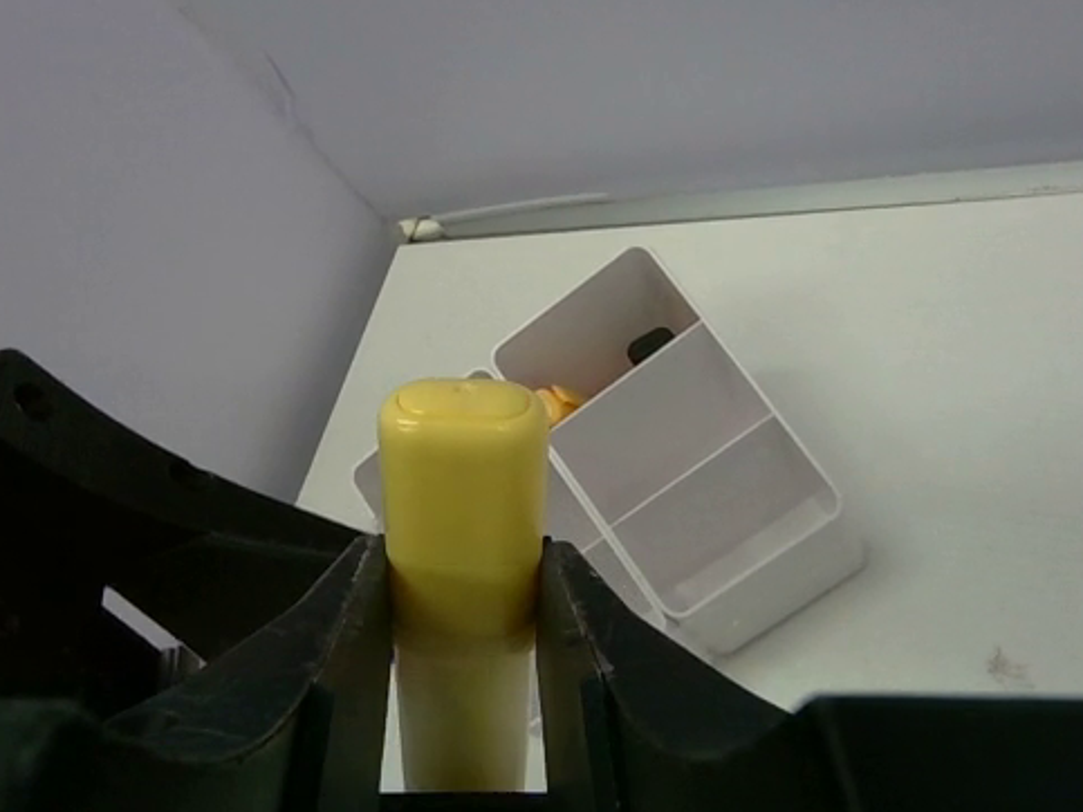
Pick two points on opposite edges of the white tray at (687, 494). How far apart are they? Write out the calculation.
Actual size ~ 19.1 cm
Opposite edges: (541, 314), (777, 620)
Apparent size = sqrt((777 - 541)**2 + (620 - 314)**2) = 386 px
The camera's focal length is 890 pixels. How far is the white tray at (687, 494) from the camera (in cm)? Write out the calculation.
Depth = focal length * actual size / apparent size = 890 * 19.1 / 386 = 44.0 cm
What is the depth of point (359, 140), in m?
0.69
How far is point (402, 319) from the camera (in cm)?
71.5
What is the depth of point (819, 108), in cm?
51.5
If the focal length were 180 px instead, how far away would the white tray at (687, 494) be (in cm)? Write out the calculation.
Depth = focal length * actual size / apparent size = 180 * 19.1 / 386 = 8.9 cm
